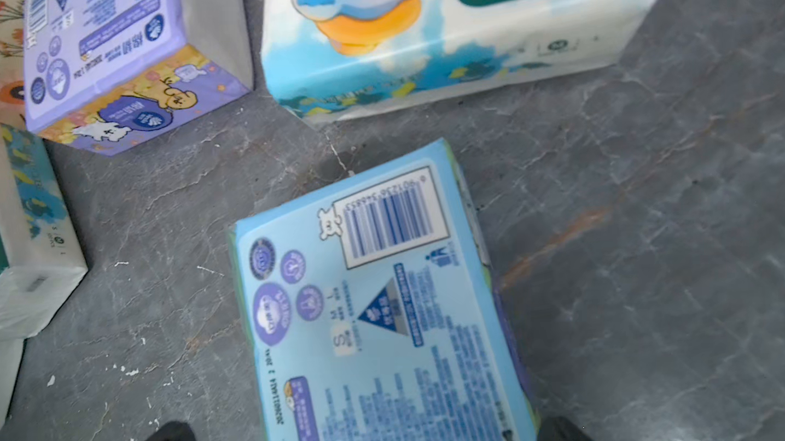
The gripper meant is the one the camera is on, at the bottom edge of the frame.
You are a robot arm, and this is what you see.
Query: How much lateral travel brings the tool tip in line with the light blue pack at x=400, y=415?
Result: right by 1.0 centimeters
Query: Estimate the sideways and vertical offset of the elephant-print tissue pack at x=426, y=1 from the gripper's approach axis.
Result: right by 2.0 centimeters, up by 9.7 centimeters
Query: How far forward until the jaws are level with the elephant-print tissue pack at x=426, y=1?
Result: 8.8 centimeters
